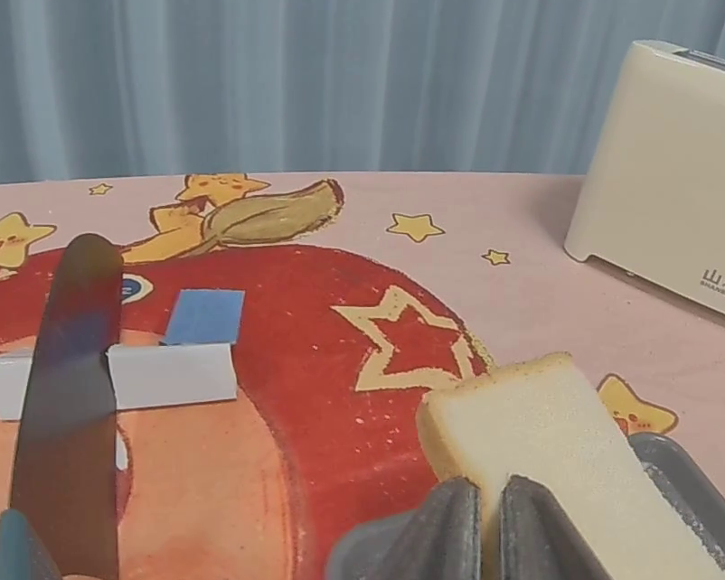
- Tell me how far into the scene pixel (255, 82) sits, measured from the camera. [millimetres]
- Its depth is about 803mm.
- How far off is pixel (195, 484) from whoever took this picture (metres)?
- Depth: 0.182m.
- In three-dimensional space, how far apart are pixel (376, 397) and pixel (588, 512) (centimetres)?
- Around 14.7cm, point to point.
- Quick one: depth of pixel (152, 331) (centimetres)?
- Pixel (152, 331) sits about 24.9cm away.
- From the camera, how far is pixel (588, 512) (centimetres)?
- That's 7.7cm.
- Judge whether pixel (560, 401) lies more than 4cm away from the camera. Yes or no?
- yes
